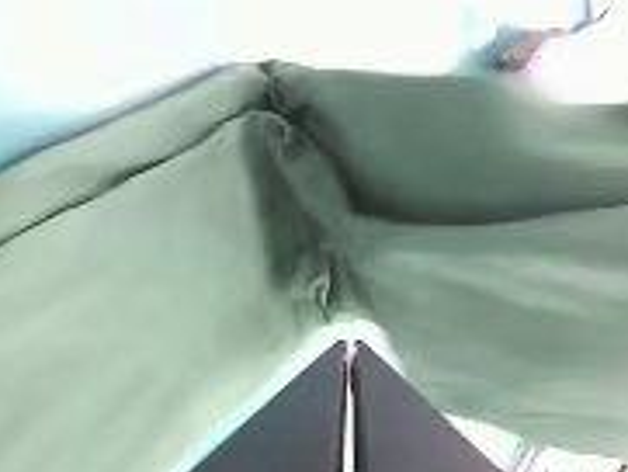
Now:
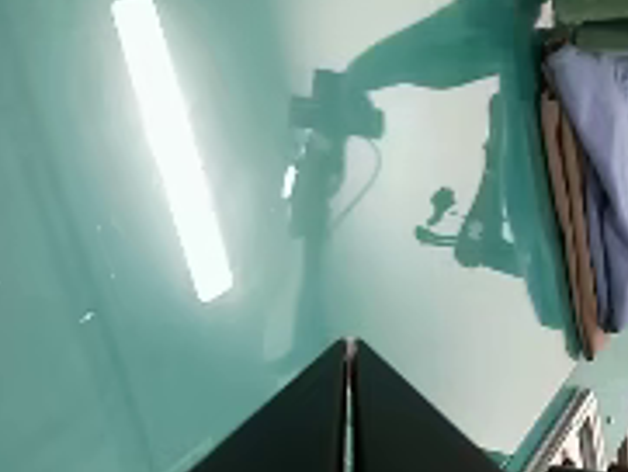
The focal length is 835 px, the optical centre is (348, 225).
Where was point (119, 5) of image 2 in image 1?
out of view
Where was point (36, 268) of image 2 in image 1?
out of view
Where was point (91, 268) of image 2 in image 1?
out of view
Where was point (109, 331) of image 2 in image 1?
out of view
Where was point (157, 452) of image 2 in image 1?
out of view
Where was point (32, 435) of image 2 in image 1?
out of view
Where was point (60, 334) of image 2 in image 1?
out of view
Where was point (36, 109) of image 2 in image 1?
out of view
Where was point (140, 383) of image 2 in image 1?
out of view
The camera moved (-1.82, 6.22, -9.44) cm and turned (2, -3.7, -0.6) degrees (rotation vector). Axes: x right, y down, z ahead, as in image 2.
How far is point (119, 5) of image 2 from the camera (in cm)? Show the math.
Same point in image 1: out of view, so can't triangulate
Estimated depth: about 42.6 cm
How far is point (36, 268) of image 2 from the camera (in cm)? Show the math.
Same point in image 1: out of view, so can't triangulate
Estimated depth: about 39.1 cm
